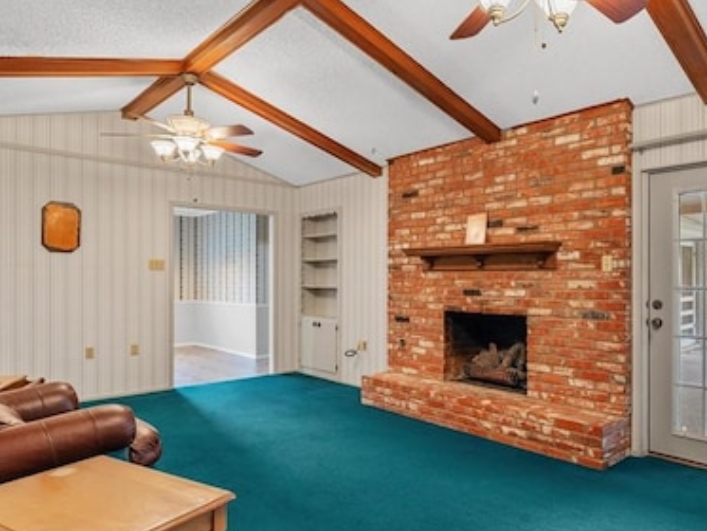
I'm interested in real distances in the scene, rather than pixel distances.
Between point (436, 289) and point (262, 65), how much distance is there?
245cm

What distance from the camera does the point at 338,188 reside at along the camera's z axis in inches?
267

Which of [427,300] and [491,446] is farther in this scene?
[427,300]

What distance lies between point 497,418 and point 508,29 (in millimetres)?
2737

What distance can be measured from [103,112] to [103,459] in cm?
479

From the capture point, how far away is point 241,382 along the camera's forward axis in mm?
6725

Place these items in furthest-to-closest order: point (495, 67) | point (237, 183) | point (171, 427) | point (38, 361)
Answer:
point (237, 183)
point (38, 361)
point (171, 427)
point (495, 67)

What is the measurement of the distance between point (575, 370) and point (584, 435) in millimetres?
587

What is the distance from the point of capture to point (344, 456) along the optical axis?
12.9 feet

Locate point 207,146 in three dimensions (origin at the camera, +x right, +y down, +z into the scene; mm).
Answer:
(-1142, -939, 4638)

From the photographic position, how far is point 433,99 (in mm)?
4259

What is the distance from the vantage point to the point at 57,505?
1.80 meters

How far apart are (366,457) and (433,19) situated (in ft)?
9.55

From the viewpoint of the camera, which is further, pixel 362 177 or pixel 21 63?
pixel 362 177

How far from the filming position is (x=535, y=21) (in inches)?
126

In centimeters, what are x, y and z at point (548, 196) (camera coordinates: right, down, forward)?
(154, -54, 429)

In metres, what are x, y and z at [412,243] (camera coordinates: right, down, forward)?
(0.60, -0.22, 5.60)

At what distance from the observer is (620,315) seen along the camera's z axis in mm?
3785

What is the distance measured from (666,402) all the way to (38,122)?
6.05m

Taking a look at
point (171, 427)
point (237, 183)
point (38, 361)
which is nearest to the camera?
point (171, 427)

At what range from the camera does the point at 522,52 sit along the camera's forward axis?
3.61 meters

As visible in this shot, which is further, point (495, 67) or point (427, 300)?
point (427, 300)

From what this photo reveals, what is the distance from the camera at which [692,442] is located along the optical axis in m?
3.56
